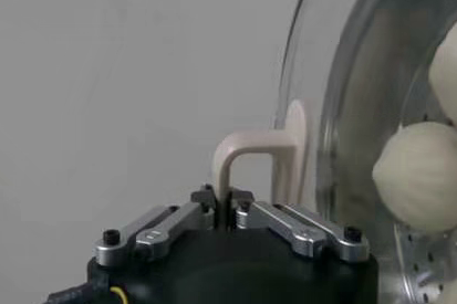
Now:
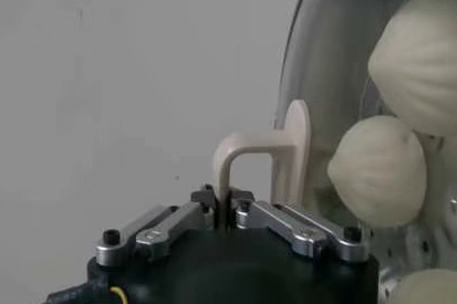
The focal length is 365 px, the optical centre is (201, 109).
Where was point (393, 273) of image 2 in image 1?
[434, 277]
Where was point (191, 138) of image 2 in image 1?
[224, 134]
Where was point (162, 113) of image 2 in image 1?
[196, 107]
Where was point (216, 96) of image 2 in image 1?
[251, 94]
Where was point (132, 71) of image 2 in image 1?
[170, 65]
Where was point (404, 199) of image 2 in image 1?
[453, 204]
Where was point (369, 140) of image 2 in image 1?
[418, 145]
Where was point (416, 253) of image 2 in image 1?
out of view
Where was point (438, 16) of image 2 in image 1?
out of view
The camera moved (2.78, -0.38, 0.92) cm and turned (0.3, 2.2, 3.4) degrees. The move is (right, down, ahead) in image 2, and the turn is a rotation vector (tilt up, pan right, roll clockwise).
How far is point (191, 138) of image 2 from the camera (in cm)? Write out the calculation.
In image 1: (224, 134)
Lens distortion: small
Corrected for the turn = (224, 134) rotated by (-0.3, -2.2, -3.4) degrees = (211, 135)
Disparity in x = 211 − 191 = 20 px
Pixels from centre = 211 − 201 = 10 px
Depth = (focal length × move right − pixels from centre × move ahead) ÷ disparity = (365 × 2.78 − 10 × 0.92) ÷ 20 = (1014.7 − 9.2) ÷ 20 = 1005.5 ÷ 20 = 50.3 cm
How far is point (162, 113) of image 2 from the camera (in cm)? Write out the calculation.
In image 1: (196, 107)
Lens distortion: small
Corrected for the turn = (196, 107) rotated by (-0.3, -2.2, -3.4) degrees = (182, 110)
Disparity in x = 182 − 162 = 20 px
Pixels from centre = 182 − 201 = -19 px
Depth = (focal length × move right − pixels from centre × move ahead) ÷ disparity = (365 × 2.78 − (-19) × 0.92) ÷ 20 = (1014.7 − (-17.48)) ÷ 20 = 1032.18 ÷ 20 = 51.6 cm
